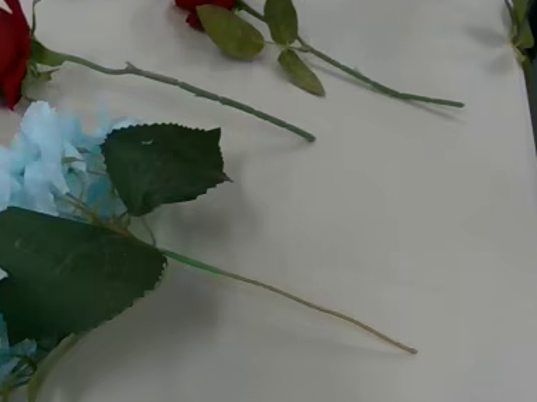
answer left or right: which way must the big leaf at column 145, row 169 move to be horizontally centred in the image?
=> right
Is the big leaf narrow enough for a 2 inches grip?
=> no
